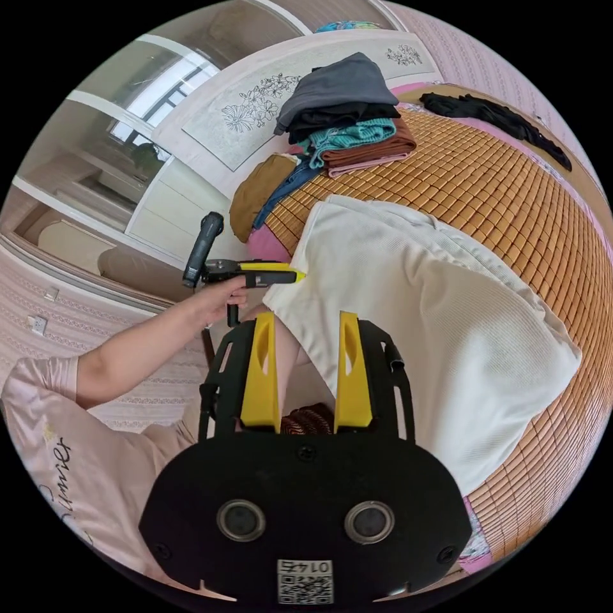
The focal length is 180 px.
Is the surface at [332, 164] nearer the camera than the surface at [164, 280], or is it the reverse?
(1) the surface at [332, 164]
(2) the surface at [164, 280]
(1) the surface at [332, 164]
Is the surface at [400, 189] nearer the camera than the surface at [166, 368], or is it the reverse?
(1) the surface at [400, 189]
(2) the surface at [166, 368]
(1) the surface at [400, 189]
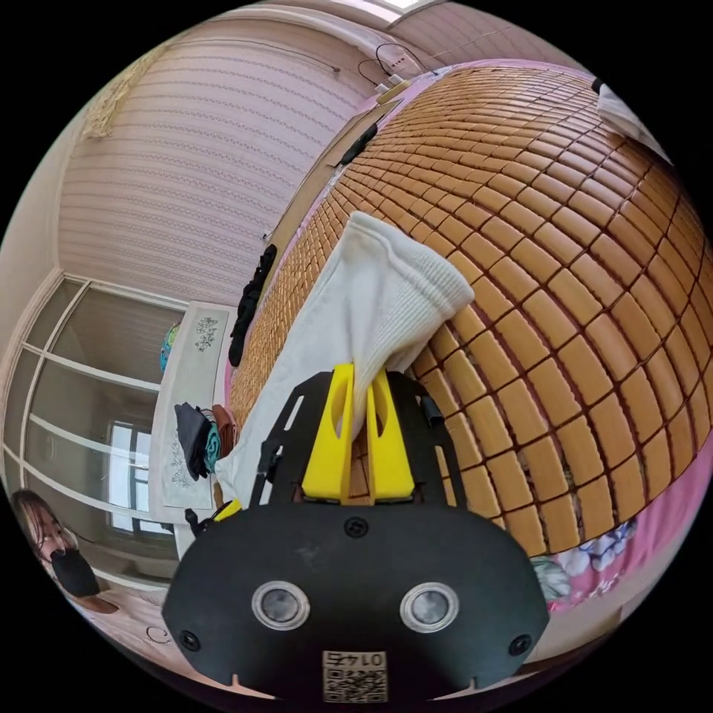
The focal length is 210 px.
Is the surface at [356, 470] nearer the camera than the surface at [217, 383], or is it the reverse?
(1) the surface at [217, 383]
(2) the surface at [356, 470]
(2) the surface at [356, 470]
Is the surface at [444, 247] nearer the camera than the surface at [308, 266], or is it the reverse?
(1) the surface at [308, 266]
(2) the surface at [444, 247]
(2) the surface at [444, 247]
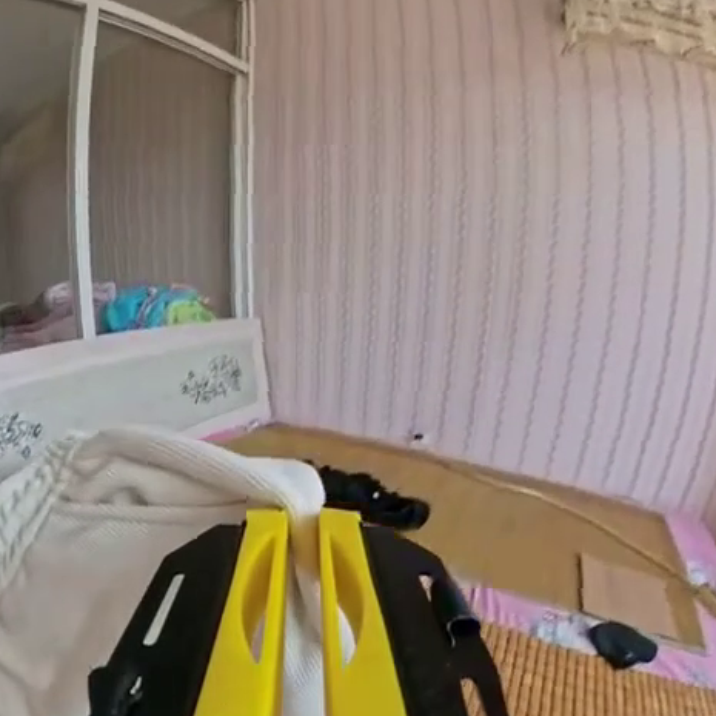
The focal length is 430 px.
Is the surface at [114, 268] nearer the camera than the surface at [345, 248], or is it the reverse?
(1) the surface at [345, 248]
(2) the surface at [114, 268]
(1) the surface at [345, 248]
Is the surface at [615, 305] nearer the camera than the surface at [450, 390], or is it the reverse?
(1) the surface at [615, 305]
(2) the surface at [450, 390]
(1) the surface at [615, 305]
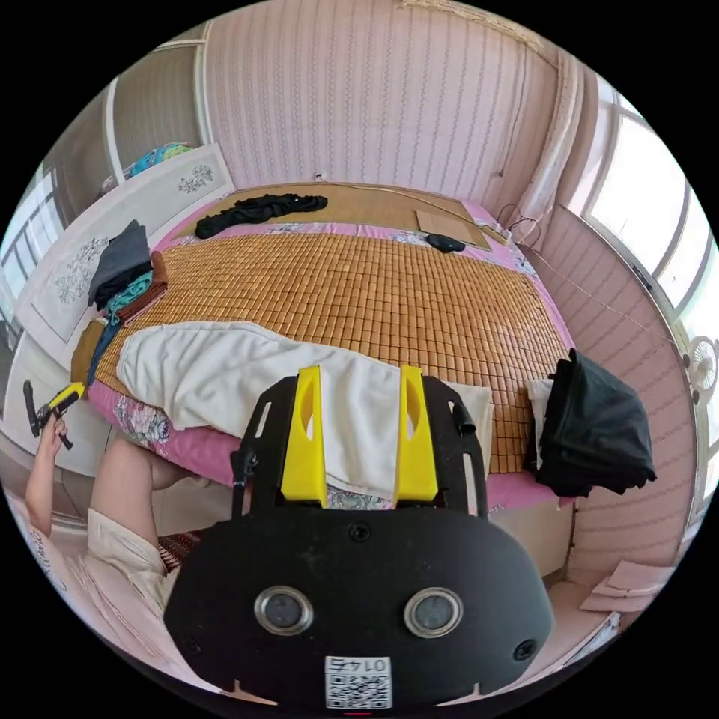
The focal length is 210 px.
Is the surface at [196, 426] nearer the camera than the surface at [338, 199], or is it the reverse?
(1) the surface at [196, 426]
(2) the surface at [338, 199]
(1) the surface at [196, 426]
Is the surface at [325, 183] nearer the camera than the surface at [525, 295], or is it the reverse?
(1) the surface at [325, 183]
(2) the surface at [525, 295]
(2) the surface at [525, 295]
